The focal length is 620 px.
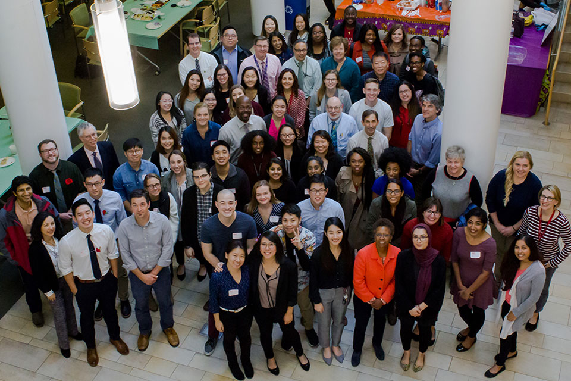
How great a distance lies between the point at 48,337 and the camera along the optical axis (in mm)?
5969

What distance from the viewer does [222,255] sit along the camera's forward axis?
550 cm

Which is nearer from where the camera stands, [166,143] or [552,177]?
[166,143]

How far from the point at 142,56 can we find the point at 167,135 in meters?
5.61

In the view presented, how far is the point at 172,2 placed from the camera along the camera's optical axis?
11227 mm

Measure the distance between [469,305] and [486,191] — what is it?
3.63 feet

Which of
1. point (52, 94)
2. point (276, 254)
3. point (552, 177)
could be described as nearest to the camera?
point (276, 254)

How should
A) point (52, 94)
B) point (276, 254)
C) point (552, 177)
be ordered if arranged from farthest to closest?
point (552, 177) → point (52, 94) → point (276, 254)

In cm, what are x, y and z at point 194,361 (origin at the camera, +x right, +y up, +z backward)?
(-83, -156, -565)

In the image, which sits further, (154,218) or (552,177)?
(552,177)

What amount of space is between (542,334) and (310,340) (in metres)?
2.15

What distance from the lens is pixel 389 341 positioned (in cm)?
573

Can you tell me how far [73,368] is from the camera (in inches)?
222

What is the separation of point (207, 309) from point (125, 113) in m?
4.68

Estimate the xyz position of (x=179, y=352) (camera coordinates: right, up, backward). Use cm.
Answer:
(-98, -150, -574)

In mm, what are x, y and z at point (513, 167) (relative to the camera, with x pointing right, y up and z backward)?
(1991, 200, -5418)

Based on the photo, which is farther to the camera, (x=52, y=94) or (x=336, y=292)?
(x=52, y=94)

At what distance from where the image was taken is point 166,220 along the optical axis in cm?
534

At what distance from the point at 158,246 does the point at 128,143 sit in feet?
3.77

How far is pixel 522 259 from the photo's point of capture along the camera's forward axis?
4.80m

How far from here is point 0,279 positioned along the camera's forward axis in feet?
21.9

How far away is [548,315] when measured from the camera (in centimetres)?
592

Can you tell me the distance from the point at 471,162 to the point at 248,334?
2.67m
